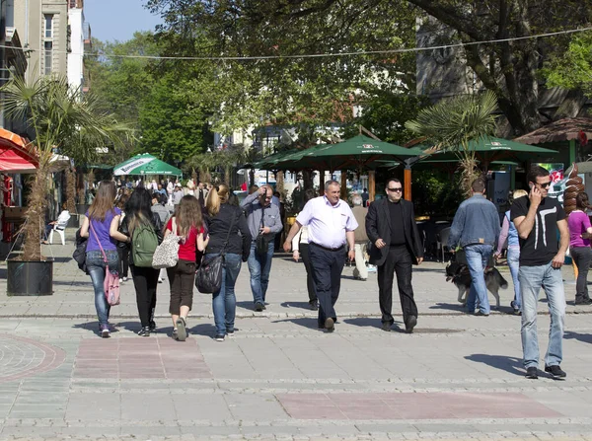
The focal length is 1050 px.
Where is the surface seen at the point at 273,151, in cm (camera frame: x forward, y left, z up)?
(3703, 78, 242)

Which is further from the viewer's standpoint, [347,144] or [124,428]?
[347,144]

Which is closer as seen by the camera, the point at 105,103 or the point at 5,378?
the point at 5,378

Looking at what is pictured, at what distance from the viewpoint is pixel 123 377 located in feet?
29.0

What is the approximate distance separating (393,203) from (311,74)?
19410 mm

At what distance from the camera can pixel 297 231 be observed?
12539mm

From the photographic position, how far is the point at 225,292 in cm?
1140

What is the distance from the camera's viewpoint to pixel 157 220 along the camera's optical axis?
1181cm

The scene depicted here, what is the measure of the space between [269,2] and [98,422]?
2168 centimetres

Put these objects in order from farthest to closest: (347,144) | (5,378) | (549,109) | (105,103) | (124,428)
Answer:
(549,109) → (347,144) → (105,103) → (5,378) → (124,428)

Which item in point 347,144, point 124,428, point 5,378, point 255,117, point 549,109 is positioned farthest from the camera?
point 255,117

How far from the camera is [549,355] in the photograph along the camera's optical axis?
9.09 metres

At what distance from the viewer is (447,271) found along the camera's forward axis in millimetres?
14625

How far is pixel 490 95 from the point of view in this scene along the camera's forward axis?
73.4 feet

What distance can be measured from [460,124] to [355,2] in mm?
9426

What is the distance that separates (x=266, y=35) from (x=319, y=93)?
23.1 ft

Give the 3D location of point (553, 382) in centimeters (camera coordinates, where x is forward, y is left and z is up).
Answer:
(898, -219, -138)

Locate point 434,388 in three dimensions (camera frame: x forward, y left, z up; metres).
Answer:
(8.62, -1.13, -1.37)

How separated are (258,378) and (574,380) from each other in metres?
2.72

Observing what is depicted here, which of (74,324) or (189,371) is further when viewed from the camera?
(74,324)

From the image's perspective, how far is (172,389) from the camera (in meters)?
8.38

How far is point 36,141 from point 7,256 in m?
5.68

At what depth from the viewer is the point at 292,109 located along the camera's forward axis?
42.5m
